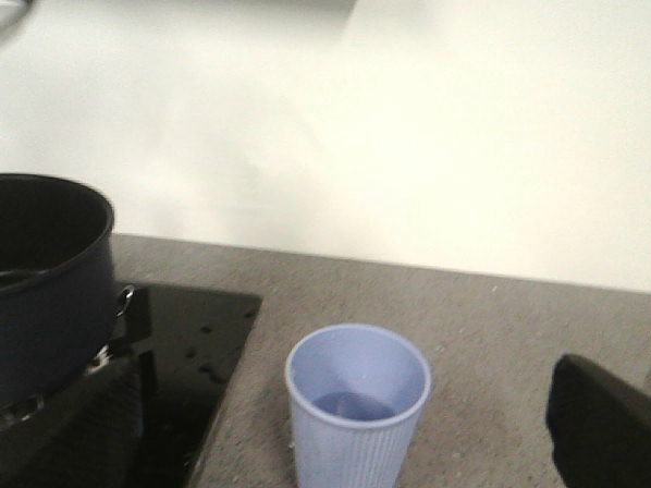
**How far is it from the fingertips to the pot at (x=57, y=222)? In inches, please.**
~14.1 inches

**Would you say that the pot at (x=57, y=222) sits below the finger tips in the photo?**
no

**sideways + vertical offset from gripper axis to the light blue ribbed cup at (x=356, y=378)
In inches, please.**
right: 0.2 inches, down: 5.1 inches

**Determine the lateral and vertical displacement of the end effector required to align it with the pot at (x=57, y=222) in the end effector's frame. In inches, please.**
left: 8.4 inches, down: 1.9 inches

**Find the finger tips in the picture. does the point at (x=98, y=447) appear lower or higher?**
lower

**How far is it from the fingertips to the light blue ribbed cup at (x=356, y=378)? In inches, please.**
~9.3 inches

